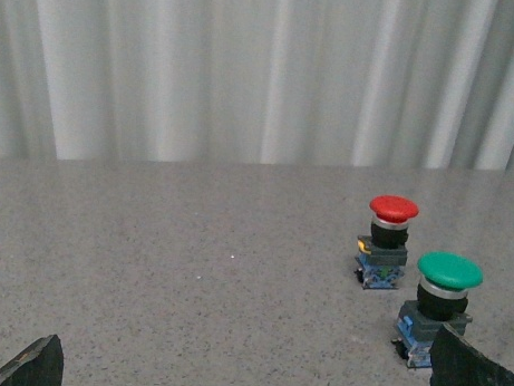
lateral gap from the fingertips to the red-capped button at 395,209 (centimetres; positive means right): 15.0
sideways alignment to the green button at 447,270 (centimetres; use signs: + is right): 14.9
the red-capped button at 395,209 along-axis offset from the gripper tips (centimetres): 24.7
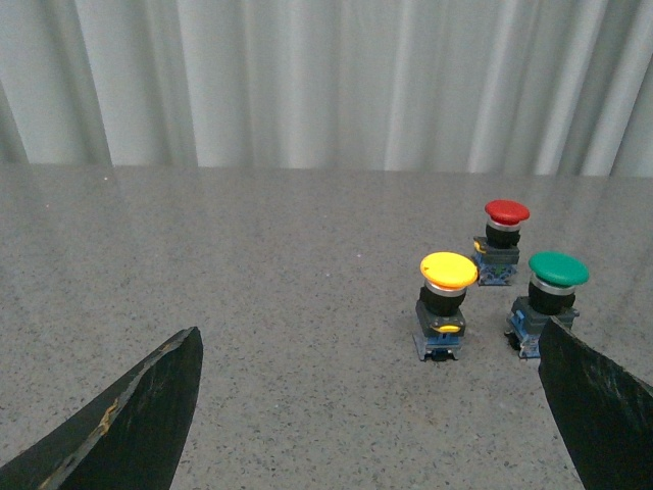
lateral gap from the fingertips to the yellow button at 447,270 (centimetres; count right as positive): 7.3
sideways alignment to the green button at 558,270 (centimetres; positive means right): 15.1
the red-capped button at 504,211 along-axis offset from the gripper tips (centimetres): 24.8
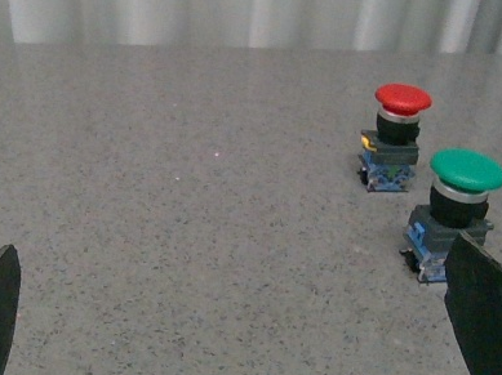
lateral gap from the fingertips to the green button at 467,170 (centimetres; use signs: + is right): 15.1
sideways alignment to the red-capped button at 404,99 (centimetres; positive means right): 15.0
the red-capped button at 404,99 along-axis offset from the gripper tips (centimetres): 24.9
